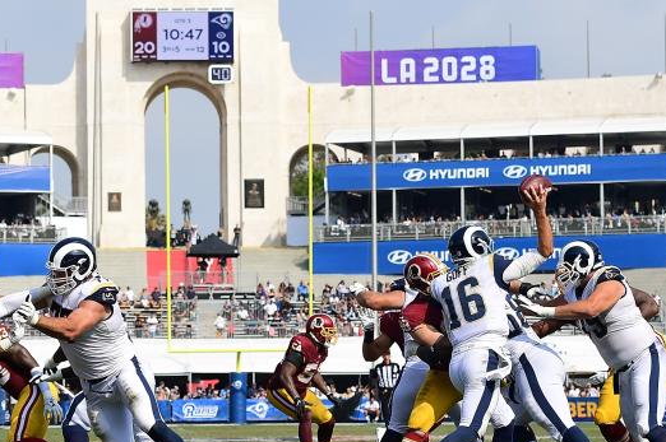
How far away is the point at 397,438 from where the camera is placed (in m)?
16.5

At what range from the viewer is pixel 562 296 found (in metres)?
17.0

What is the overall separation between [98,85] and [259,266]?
12.4m

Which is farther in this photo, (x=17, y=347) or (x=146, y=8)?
(x=146, y=8)

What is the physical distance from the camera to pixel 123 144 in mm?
78444

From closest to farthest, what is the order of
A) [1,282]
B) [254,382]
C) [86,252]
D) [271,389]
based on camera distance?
[86,252] < [271,389] < [254,382] < [1,282]

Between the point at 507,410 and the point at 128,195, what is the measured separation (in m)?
62.9

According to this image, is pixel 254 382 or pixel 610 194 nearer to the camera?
pixel 254 382

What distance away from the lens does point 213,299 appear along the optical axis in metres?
65.5

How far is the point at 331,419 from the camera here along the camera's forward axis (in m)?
22.7

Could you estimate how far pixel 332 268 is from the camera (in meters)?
73.2

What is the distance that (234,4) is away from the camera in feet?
259

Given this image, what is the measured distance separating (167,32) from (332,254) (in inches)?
533

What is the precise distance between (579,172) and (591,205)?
6.17ft

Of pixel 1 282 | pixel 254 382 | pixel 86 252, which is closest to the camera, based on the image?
pixel 86 252

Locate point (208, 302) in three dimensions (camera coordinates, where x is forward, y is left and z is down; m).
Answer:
(64.53, 4.73, 3.10)

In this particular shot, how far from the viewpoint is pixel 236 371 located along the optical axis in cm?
5386

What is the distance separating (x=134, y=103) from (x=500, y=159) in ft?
57.1

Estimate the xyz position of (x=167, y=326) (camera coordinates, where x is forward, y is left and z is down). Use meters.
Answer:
(56.44, 5.49, 3.52)

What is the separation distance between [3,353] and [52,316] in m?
0.88

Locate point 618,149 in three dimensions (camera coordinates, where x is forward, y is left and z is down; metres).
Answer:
(76.91, -12.80, -3.22)

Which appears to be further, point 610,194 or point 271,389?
point 610,194

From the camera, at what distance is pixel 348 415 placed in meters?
46.1
